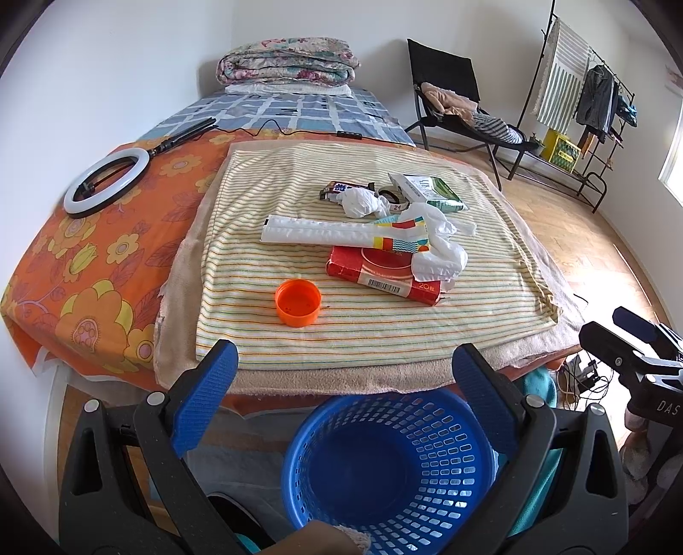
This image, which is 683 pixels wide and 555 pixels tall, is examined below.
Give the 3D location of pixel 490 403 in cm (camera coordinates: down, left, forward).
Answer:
(4.7, -5.1, 7.2)

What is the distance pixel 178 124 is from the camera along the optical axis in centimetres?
72.2

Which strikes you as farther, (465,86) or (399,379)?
(465,86)

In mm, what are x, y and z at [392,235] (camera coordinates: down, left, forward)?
(-40, -58, 303)

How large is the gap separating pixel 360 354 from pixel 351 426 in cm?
27.0

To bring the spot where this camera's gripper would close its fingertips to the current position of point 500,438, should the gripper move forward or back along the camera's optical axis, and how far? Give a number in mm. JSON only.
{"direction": "back", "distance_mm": 69}

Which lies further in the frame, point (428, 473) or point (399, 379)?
point (428, 473)

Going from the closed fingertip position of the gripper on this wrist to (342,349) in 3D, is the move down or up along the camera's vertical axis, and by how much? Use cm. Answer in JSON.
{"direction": "down", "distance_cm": 4.2}

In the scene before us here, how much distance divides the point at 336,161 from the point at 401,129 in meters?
0.530

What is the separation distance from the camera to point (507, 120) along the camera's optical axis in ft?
5.159

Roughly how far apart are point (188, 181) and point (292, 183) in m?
0.214

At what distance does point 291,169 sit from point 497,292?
39.2cm

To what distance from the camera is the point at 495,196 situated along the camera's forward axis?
22.26 inches

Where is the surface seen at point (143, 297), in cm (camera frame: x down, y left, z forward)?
(3.5, 24.3, 25.2)

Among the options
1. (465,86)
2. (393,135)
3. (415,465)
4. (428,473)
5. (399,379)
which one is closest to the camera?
(399,379)

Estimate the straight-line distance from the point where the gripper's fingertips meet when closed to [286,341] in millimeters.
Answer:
127

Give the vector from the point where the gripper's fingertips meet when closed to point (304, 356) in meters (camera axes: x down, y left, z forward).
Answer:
(0.045, 0.034, 0.099)

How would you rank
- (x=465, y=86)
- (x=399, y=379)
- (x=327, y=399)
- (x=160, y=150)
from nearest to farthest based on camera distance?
(x=399, y=379) → (x=327, y=399) → (x=160, y=150) → (x=465, y=86)

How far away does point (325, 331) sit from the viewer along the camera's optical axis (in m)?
0.257

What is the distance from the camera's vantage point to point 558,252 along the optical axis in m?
1.049

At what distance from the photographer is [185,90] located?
2.888ft

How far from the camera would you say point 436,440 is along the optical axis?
326 millimetres

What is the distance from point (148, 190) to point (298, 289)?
1.292ft

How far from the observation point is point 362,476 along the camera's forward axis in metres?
0.381

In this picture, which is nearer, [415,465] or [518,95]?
[415,465]

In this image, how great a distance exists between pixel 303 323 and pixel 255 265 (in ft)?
0.307

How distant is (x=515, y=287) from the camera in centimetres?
34.2
